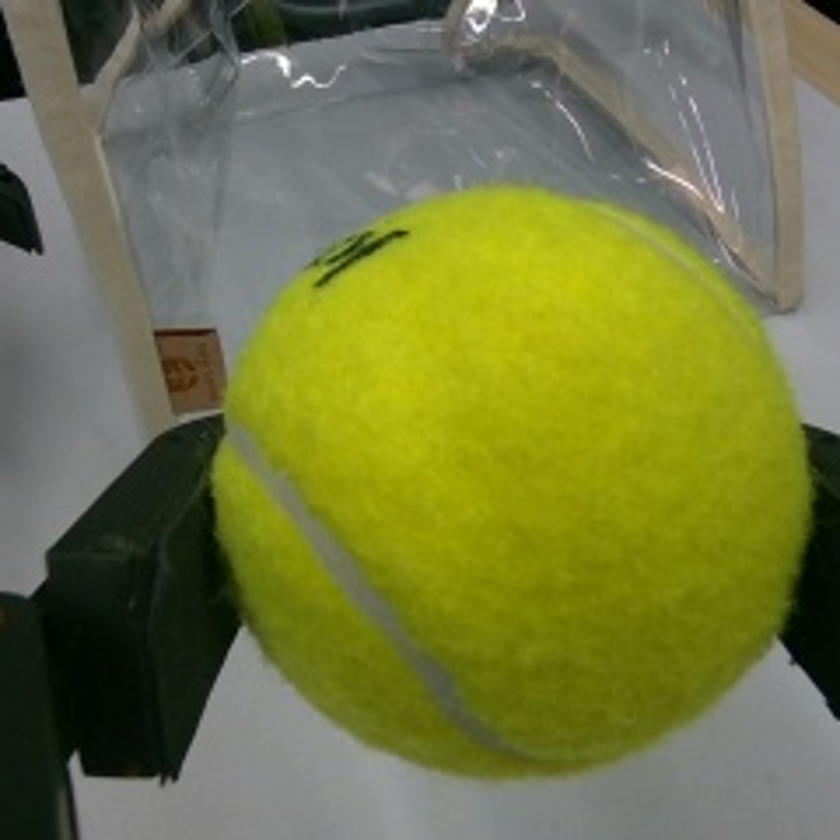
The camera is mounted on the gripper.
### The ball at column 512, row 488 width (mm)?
Approximately 60 mm.

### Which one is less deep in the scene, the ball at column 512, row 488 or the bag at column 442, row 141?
The ball.

